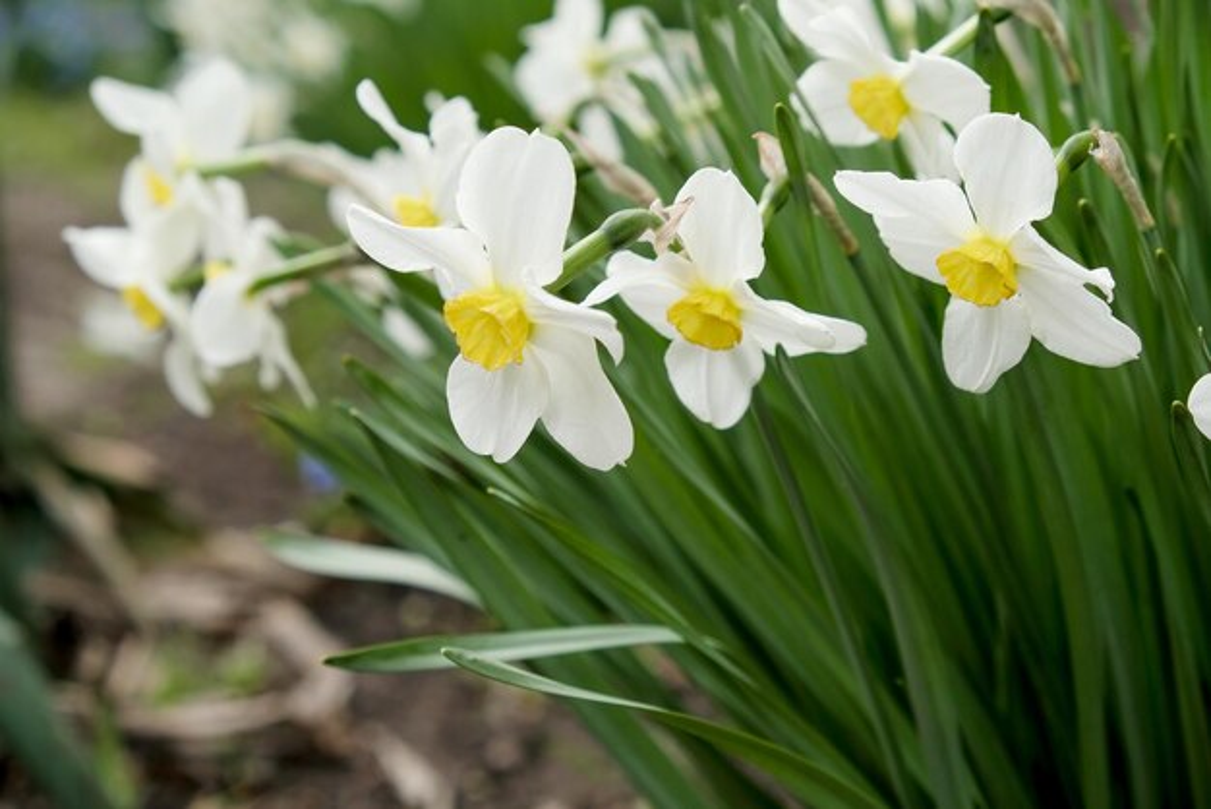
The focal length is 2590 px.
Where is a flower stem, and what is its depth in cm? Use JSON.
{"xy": [604, 242], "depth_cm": 59.6}
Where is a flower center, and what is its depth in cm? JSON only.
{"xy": [490, 326], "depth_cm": 59.3}
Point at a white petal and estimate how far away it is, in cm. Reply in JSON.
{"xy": [519, 204], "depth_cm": 59.0}
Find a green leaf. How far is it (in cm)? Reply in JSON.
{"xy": [500, 645], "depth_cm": 67.6}
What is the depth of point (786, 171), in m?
0.634
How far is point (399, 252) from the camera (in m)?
0.597
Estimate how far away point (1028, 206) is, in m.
0.579
